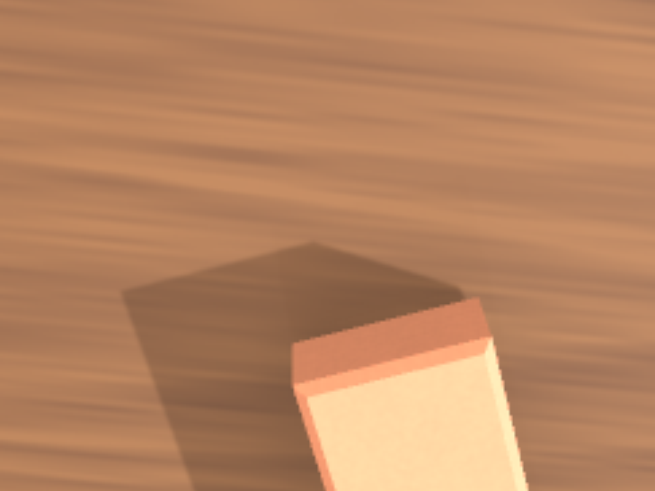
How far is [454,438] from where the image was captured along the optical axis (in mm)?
113

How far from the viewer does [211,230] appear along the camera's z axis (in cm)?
11.6

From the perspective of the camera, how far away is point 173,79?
0.361 feet

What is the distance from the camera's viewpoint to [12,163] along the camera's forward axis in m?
0.11

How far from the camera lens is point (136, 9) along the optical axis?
0.11 m

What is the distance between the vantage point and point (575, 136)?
0.11 metres

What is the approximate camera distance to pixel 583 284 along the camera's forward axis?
0.12m

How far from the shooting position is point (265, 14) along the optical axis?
10.8cm
